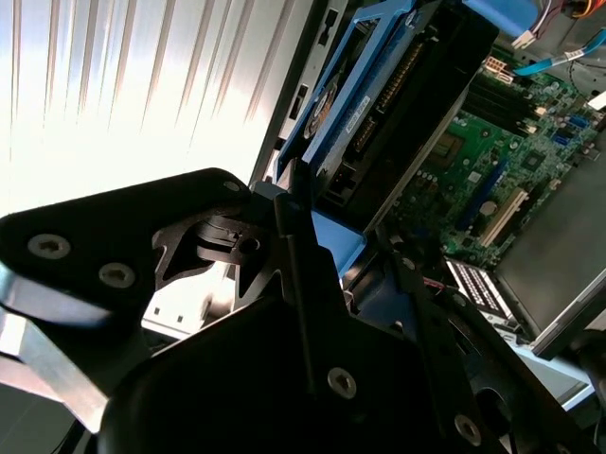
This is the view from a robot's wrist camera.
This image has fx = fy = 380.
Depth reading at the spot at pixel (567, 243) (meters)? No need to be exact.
Around 0.42 metres.

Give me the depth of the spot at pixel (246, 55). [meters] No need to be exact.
Approximately 0.43 metres.

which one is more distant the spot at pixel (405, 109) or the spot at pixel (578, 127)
Looks like the spot at pixel (578, 127).

